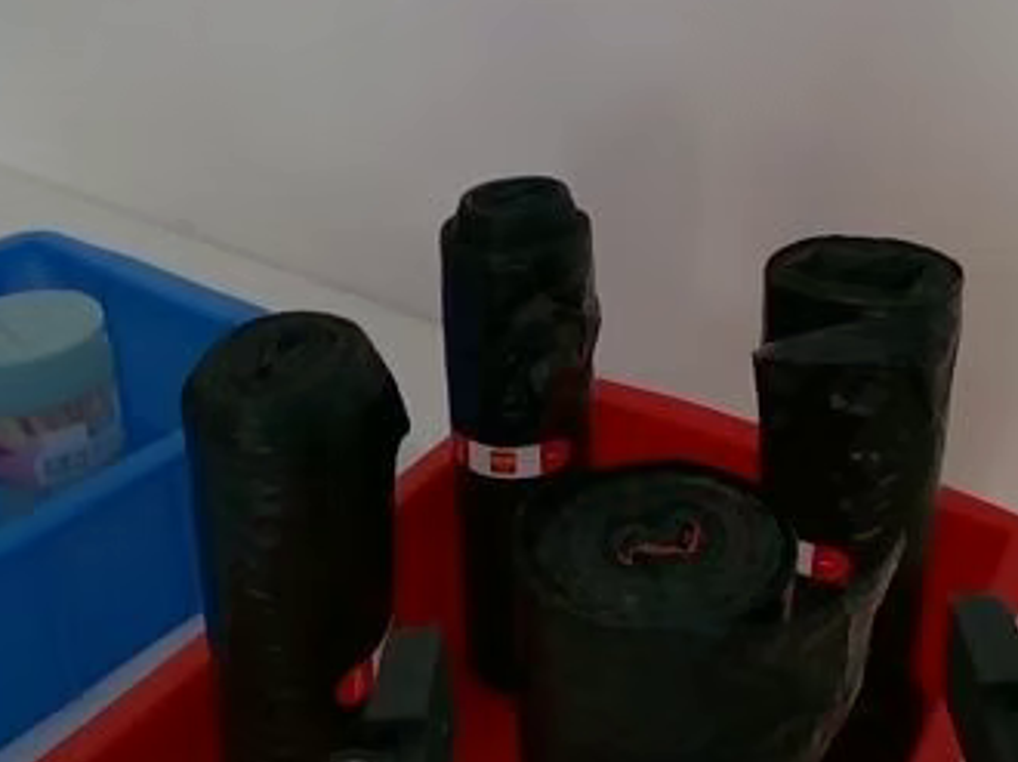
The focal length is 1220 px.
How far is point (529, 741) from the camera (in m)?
0.20
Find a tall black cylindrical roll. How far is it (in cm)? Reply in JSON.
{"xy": [522, 306], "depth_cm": 31.1}
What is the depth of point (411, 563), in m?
0.36
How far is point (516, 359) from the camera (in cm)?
31.5
